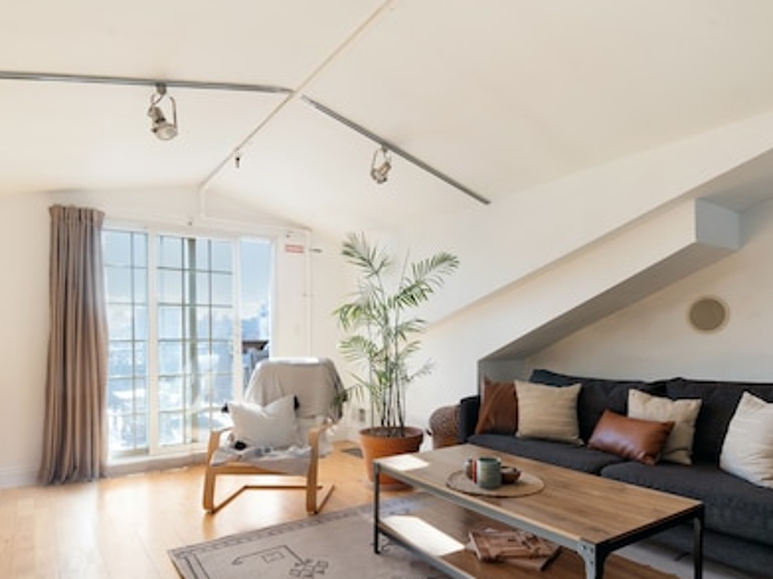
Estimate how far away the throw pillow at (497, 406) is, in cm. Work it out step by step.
Edges: (497, 380), (497, 433)
Real size ~ 36.7 cm
Apparent size = 433 - 380 = 53 px
Focal length ~ 510 px
Distance = focal length * real size / apparent size = 510 * 36.7 / 53 = 353.2 cm
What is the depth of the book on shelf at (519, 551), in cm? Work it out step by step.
Edges: (468, 537), (559, 552)
Real size ~ 37.8 cm
Apparent size = sqrt((559 - 468)**2 + (552 - 537)**2) = 92 px
Distance = focal length * real size / apparent size = 510 * 37.8 / 92 = 209.5 cm
